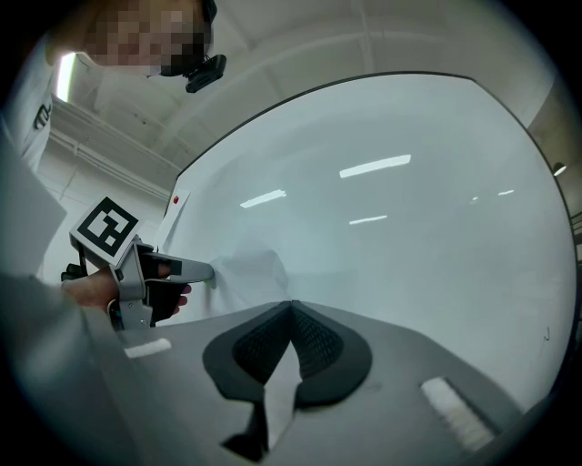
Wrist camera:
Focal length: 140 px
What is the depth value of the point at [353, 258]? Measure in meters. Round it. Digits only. 0.14
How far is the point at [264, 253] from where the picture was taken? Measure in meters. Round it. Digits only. 0.19
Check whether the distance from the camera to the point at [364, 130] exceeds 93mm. Yes.
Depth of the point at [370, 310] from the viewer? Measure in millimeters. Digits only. 120
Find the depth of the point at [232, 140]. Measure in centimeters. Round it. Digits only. 34
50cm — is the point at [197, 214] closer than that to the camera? Yes.
